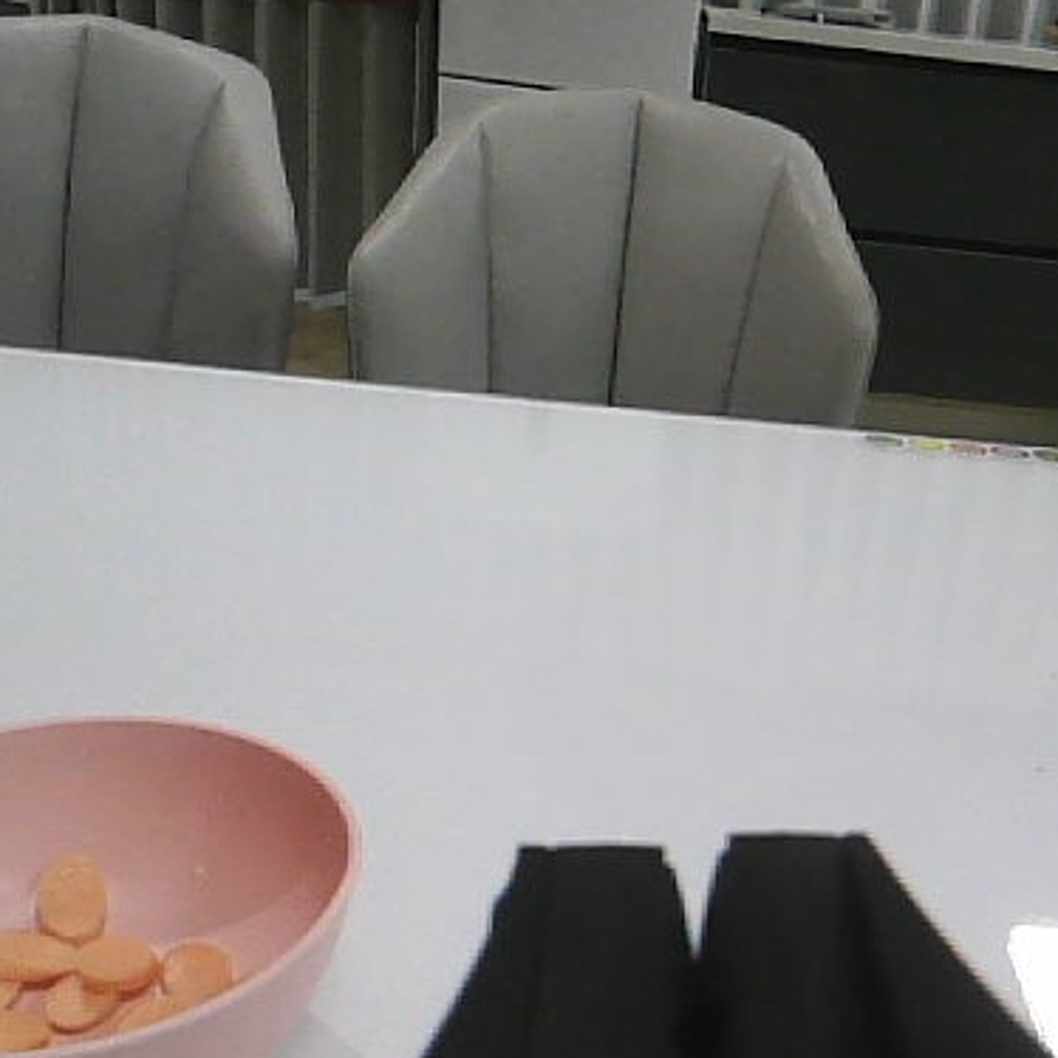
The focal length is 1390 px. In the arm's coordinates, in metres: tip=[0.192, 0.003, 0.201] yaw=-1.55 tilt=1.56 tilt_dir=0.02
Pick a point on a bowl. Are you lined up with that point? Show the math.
Bowl: at (46, 923)
Where the gripper would land, going straight down: (697, 947)
Gap right in the image ~ -0.161 m
Gap up in the image ~ 0.218 m
Image right, in the arm's axes = (cos(yaw), sin(yaw)) = (cos(-1.55), sin(-1.55)) = (0.021, -1.000)
Image up, in the arm's axes = (-sin(yaw), cos(yaw)) = (1.000, 0.021)
Move = gap right * image right + gap up * image up = -0.161 * (0.021, -1.000) + 0.218 * (1.000, 0.021) = (0.215, 0.166) m
Target = tip + move = (0.192, 0.003) + (0.215, 0.166) = (0.407, 0.169) m
Length of the move = sqrt(0.215**2 + 0.166**2) = 0.272 m
Lined up (within 0.02 m)? 0.272 >= 0.02, so no
